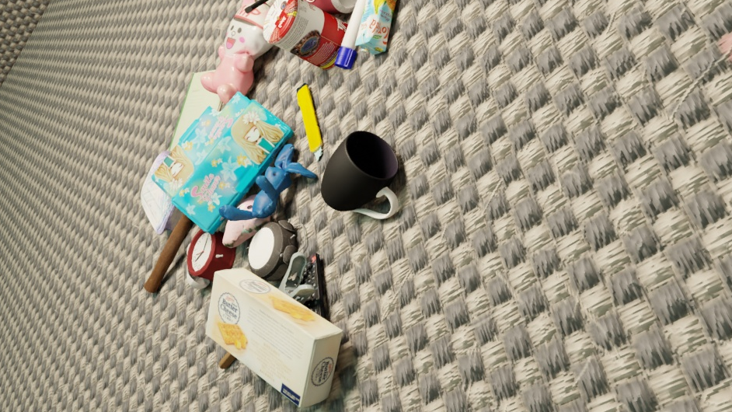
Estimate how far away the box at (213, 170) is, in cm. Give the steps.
Edges: (262, 105), (178, 209)
Physical size ≈ 23.2 cm
Size in the image = √((262 − 178)² + (209 − 105)²) = 134 px
Focal length ≈ 710 px
Depth = focal length × physical size / size in the image = 710 × 23.2 / 134 = 122.9 cm
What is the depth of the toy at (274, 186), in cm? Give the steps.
Edges: (218, 212), (294, 149)
Physical size ≈ 15.7 cm
Size in the image = √((294 − 218)² + (212 − 149)²) = 99 px
Depth = focal length × physical size / size in the image = 710 × 15.7 / 99 = 112.6 cm
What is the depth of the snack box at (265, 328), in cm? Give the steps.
Edges: (211, 293), (333, 375)
Physical size ≈ 20.2 cm
Size in the image = √((333 − 211)² + (375 − 293)²) = 147 px
Depth = focal length × physical size / size in the image = 710 × 20.2 / 147 = 97.6 cm
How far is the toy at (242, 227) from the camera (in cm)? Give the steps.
Edges: (258, 196), (223, 244)
Physical size ≈ 10.1 cm
Size in the image = √((258 − 223)² + (244 − 196)²) = 59 px
Depth = focal length × physical size / size in the image = 710 × 10.1 / 59 = 121.5 cm
